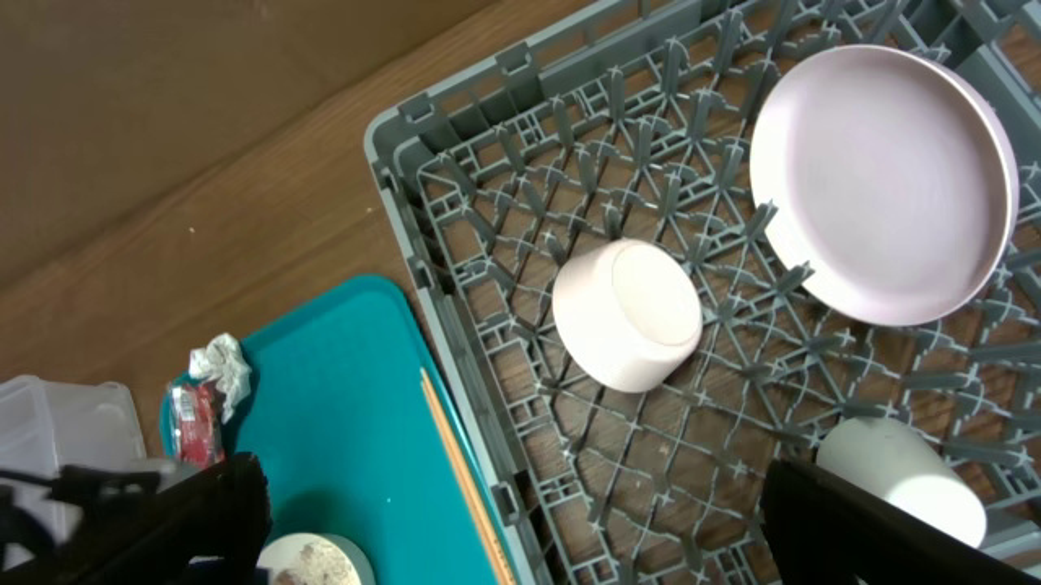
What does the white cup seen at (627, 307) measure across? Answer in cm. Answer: Probably around 10.9 cm.
